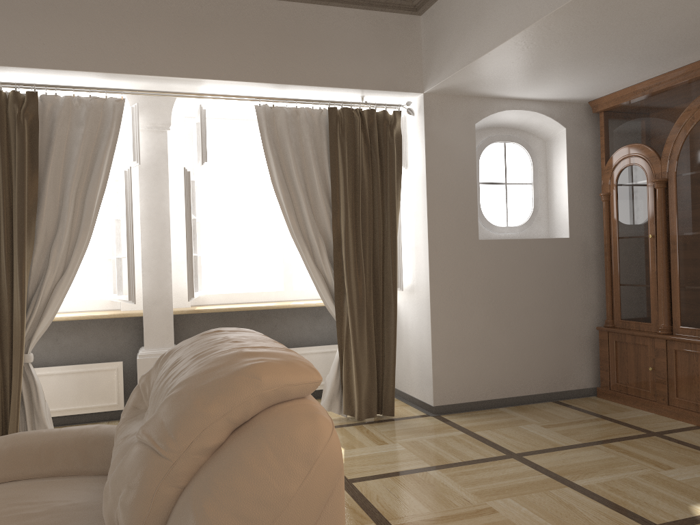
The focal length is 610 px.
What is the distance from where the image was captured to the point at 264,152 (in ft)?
13.6

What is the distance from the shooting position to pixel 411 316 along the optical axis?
15.3 feet

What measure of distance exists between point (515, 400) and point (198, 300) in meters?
2.57

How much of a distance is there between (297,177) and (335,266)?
0.67 meters

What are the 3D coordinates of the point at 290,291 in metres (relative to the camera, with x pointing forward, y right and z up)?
(5.04, -0.49, -0.24)

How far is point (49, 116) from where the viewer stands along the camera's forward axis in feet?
12.2

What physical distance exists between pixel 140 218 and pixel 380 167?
1.73 meters

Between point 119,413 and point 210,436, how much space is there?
3569 millimetres

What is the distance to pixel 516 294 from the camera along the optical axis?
4.56 metres

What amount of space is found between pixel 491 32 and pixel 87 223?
106 inches

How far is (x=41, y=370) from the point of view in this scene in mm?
4242

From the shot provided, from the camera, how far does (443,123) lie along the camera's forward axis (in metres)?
4.38

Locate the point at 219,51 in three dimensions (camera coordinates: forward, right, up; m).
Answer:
(3.88, -0.83, 1.35)

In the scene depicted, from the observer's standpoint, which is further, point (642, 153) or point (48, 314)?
point (642, 153)

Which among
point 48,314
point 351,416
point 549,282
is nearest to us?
point 48,314

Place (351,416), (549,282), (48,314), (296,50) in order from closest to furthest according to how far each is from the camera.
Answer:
(48,314), (296,50), (351,416), (549,282)

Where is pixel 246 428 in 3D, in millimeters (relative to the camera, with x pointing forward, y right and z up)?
(1344, -230, -367)

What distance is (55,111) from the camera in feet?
12.2

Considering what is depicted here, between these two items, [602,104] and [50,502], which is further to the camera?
[602,104]

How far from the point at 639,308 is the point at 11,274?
418 cm

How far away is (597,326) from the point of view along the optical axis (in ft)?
15.7

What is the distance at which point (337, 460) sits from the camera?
4.30ft

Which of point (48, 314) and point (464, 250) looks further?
point (464, 250)
